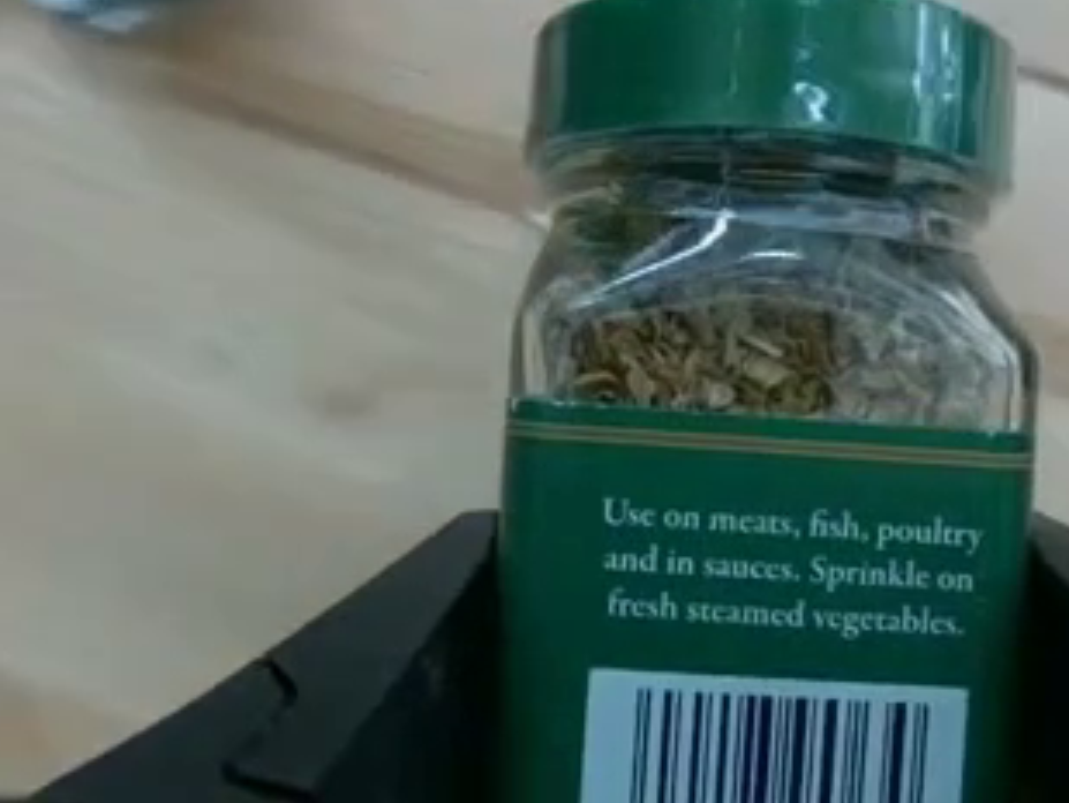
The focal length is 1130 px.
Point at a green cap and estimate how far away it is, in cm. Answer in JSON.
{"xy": [762, 77], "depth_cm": 8.4}
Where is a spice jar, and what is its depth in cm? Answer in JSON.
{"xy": [762, 503], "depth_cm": 8.3}
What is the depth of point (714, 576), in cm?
8.3
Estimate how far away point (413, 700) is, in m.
0.074
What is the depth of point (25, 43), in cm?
17.8
